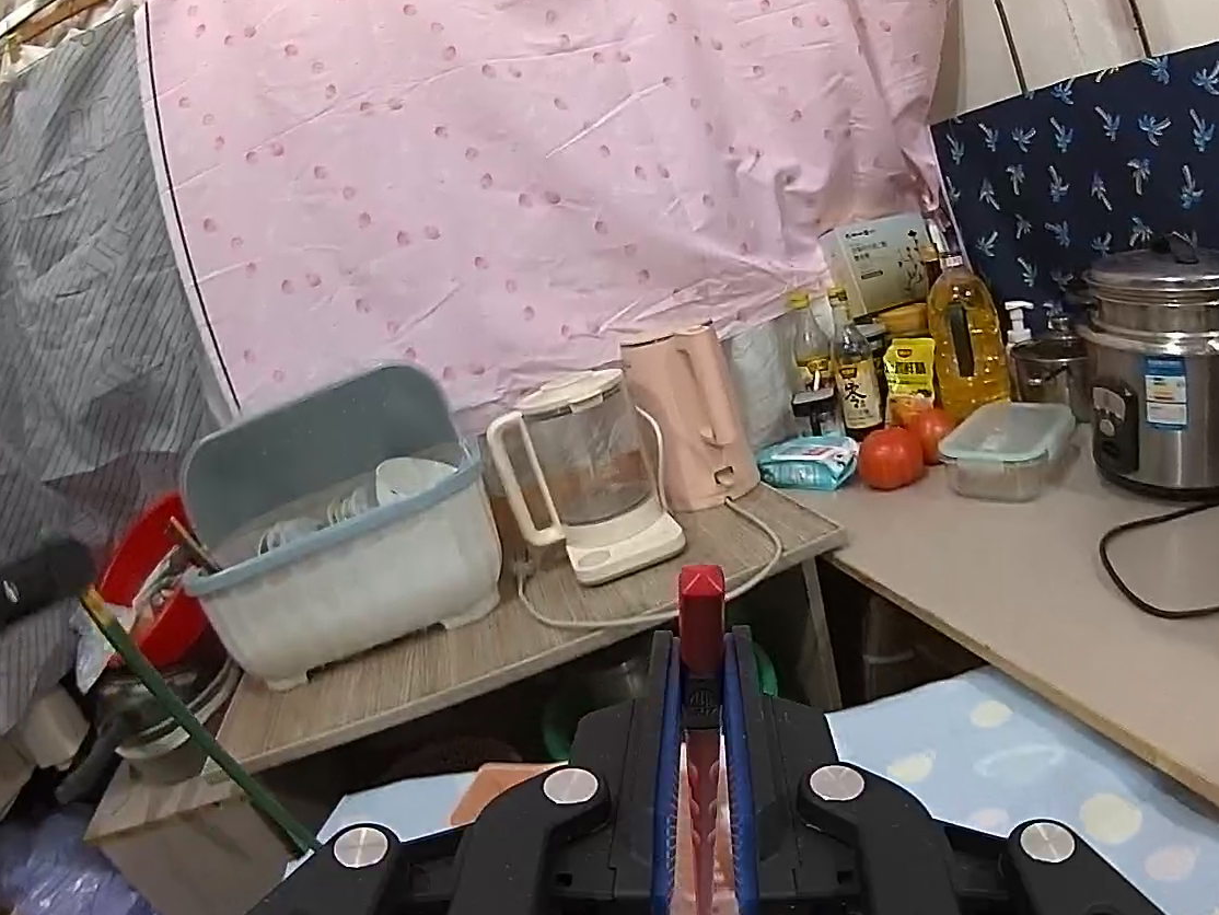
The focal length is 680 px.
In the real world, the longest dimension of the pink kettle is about 24 cm.
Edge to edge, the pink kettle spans 11 cm.
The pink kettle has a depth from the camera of 87 cm.
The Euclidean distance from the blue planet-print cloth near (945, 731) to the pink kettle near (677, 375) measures 55 cm.
